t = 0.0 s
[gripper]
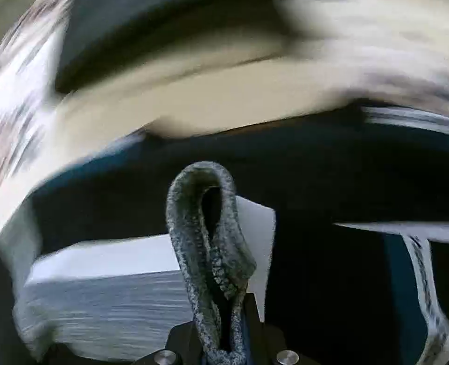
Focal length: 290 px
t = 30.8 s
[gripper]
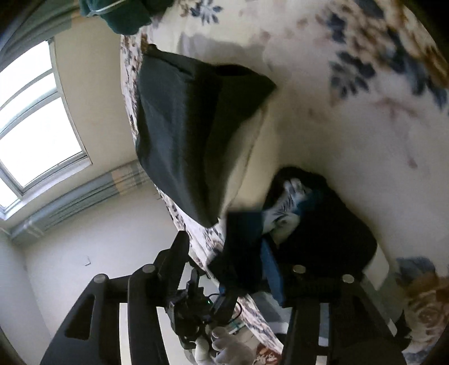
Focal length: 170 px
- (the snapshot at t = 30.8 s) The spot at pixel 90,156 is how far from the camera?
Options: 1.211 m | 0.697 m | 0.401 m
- 1.211 m
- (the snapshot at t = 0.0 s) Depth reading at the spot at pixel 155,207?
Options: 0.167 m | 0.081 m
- 0.167 m
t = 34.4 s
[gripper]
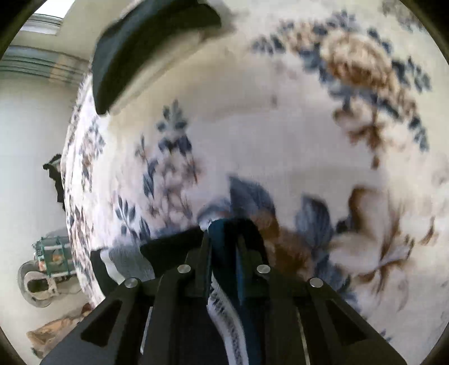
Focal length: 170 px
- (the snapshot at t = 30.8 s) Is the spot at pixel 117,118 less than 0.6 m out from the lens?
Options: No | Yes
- No
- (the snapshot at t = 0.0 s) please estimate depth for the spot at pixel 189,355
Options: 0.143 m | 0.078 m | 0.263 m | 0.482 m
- 0.078 m
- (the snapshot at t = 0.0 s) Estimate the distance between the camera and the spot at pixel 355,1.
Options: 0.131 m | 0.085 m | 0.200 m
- 0.200 m
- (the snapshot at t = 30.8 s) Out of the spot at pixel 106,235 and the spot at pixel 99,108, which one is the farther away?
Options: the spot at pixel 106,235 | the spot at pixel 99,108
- the spot at pixel 106,235
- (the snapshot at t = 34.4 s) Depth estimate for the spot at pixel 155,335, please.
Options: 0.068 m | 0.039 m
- 0.039 m
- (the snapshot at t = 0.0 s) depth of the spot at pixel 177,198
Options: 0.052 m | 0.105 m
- 0.105 m
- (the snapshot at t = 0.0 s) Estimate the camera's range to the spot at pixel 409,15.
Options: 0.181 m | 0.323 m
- 0.181 m
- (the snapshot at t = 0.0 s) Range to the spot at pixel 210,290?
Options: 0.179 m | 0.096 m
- 0.096 m
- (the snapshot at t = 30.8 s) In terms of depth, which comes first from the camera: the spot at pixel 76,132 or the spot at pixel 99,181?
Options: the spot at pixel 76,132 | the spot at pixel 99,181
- the spot at pixel 76,132
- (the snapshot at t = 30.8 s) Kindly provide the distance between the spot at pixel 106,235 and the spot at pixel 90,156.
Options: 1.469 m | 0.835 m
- 0.835 m
